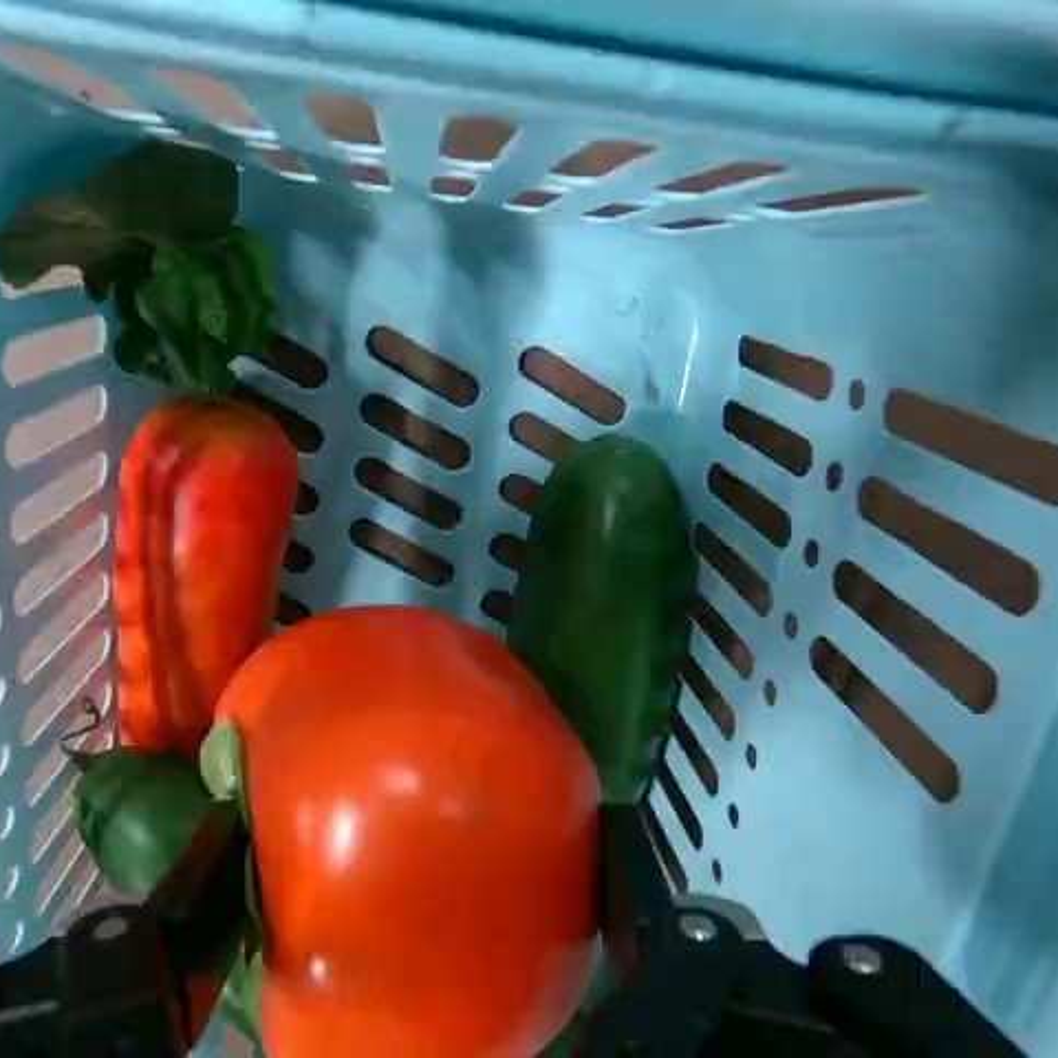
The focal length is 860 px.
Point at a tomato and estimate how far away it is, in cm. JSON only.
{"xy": [422, 792], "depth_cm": 12.5}
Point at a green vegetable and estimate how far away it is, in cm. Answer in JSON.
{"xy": [598, 627], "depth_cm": 21.9}
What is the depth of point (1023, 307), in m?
0.114
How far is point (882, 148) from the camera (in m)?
0.090
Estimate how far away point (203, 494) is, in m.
0.196
